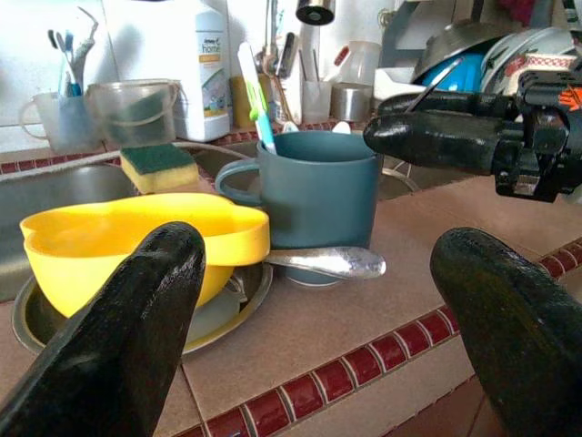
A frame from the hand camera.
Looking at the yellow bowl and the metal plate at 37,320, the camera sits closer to the metal plate.
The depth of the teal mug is 0.220 meters.
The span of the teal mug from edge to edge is 0.103 meters.
